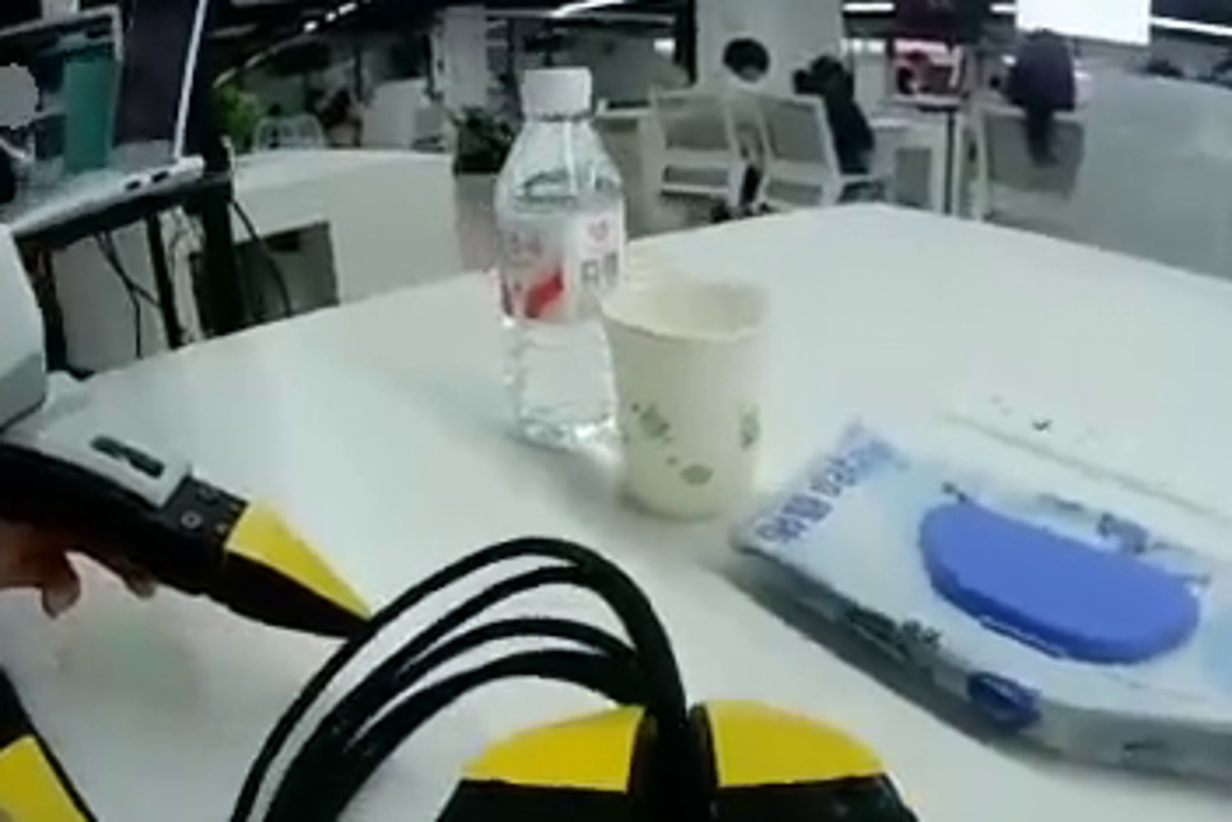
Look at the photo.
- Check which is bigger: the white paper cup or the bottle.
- The bottle
